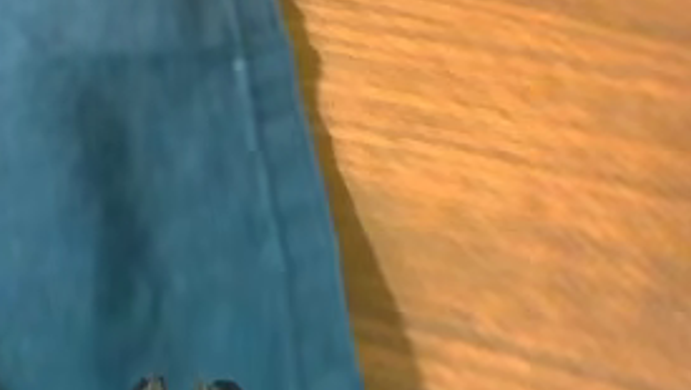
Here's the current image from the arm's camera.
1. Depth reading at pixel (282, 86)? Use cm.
20.4
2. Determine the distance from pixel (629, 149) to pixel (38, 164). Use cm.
14.0
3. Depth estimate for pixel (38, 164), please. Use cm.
19.6
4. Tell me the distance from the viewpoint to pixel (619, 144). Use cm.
19.8
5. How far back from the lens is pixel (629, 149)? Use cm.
19.8
